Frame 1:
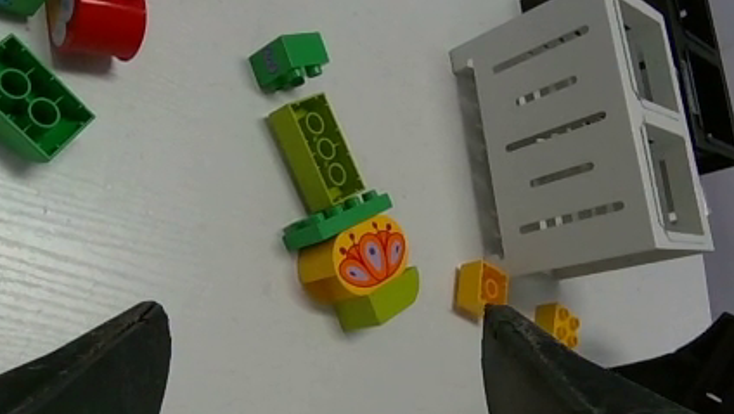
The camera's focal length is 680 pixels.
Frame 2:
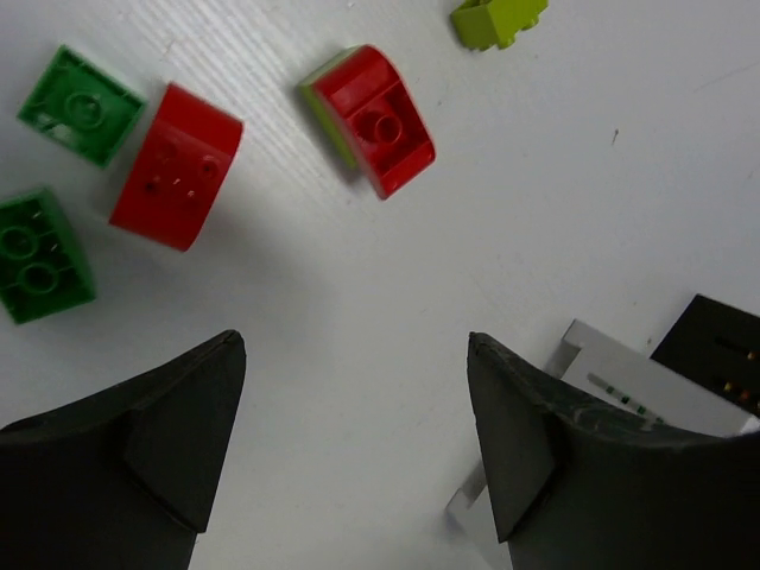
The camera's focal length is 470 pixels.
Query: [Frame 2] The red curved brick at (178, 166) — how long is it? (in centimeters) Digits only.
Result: 5.9
